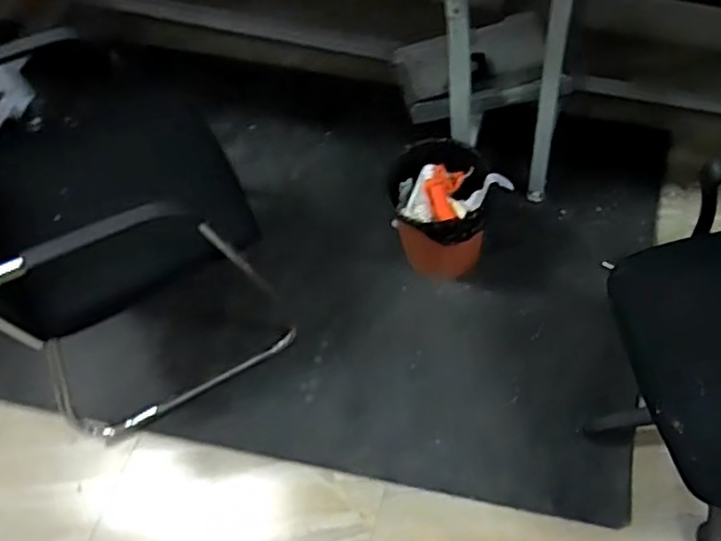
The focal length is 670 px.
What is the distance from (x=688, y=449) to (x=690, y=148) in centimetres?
103.5

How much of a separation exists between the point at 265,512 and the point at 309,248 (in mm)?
663

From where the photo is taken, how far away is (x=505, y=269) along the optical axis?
67.11 inches

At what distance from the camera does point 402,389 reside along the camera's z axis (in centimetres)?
161.2

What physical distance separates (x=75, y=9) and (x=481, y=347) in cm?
164.4

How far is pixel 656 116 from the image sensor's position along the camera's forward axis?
1.800m

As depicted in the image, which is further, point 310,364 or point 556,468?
point 310,364

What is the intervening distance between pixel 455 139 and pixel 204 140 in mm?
578

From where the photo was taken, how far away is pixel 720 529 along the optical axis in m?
1.222

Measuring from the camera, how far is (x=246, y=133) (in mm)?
2092

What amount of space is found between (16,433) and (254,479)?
1.867 ft

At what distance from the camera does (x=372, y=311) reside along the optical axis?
5.663ft

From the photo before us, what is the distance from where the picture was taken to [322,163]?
75.63 inches

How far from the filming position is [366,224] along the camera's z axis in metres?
1.800

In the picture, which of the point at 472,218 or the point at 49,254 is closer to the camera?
the point at 49,254

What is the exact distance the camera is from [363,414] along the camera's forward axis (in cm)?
161.0

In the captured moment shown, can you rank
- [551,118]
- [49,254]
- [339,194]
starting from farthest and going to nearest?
[339,194] > [551,118] > [49,254]

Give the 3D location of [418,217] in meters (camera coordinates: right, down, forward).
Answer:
(0.147, -0.123, 1.626)

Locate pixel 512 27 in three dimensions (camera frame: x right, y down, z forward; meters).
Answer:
(0.474, -0.738, 2.069)

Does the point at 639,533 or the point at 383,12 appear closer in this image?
the point at 639,533

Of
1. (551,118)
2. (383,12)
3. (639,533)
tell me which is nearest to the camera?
(639,533)

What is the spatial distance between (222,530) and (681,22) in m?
1.884

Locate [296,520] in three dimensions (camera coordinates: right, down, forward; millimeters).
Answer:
(-139, 569, 1527)
